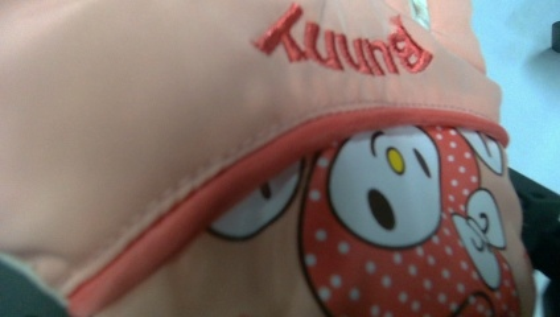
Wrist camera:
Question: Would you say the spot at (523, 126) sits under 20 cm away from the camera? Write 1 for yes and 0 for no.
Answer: 1

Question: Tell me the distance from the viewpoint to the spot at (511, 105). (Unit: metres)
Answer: Approx. 0.116 m

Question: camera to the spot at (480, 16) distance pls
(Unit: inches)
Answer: Approx. 4.8 in

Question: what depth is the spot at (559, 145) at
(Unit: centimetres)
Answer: Approx. 11.4 cm

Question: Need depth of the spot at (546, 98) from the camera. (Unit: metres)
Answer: Approx. 0.117 m

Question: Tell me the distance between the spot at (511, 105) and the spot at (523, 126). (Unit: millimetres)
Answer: Approx. 10 mm

